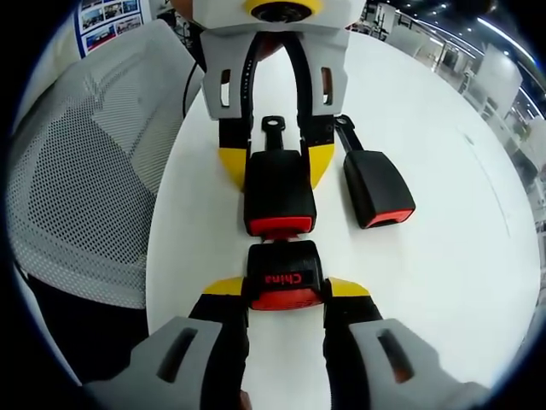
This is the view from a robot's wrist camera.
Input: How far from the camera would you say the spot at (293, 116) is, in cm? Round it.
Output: 22
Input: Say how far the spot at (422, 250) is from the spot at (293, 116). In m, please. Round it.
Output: 0.23
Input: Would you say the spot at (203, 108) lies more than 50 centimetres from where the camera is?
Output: No.
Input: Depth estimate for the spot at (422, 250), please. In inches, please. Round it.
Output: 6
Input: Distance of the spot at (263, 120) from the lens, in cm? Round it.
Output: 21
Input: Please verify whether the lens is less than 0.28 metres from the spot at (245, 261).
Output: Yes.
